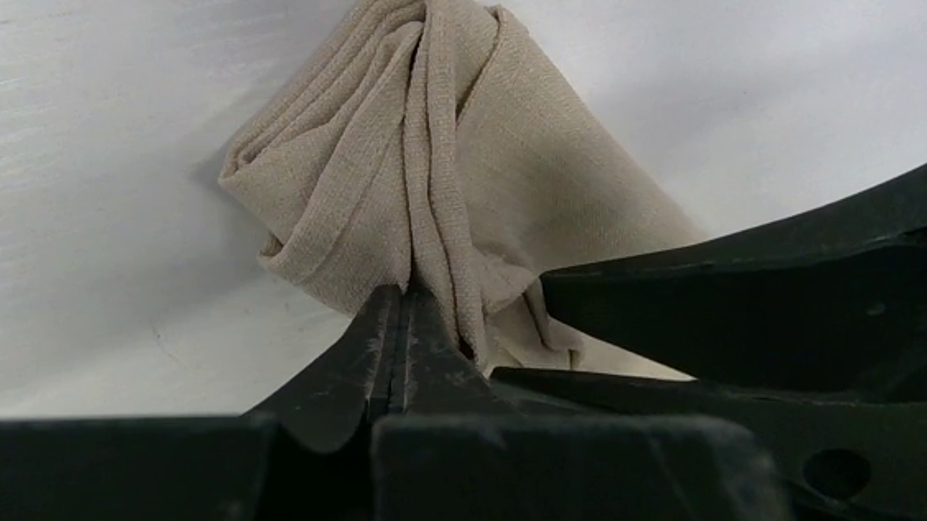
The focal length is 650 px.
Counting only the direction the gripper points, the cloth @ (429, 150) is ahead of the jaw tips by 20mm.
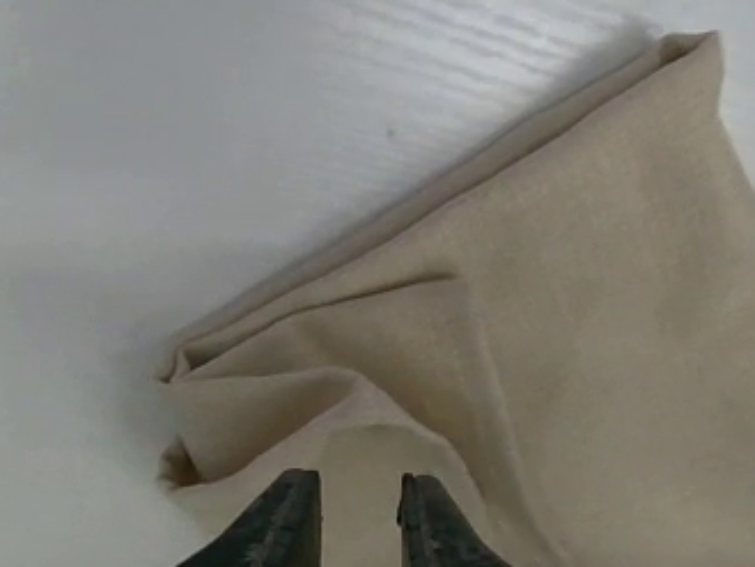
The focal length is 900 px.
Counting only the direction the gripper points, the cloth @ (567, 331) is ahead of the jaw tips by 95mm.
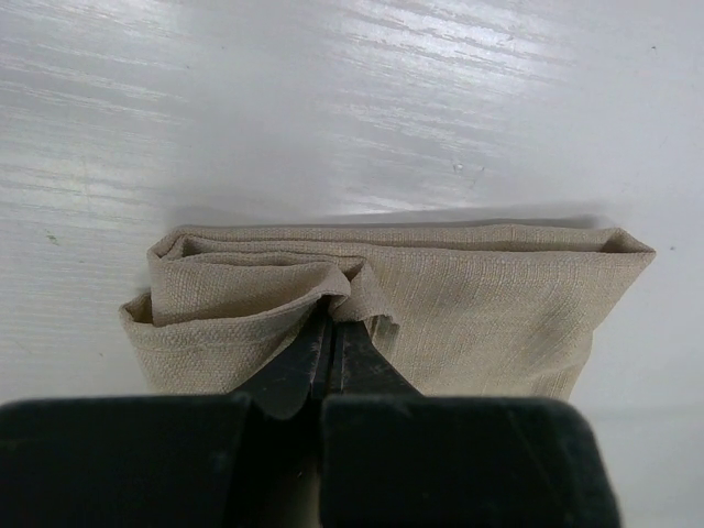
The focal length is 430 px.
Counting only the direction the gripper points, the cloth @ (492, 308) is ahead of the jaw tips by 10mm.
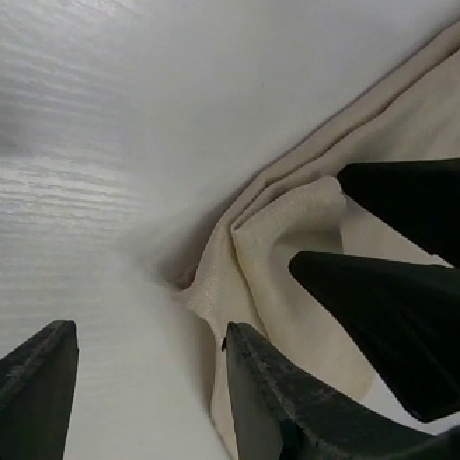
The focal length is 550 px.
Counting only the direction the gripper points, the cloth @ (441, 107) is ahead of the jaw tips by 150mm.
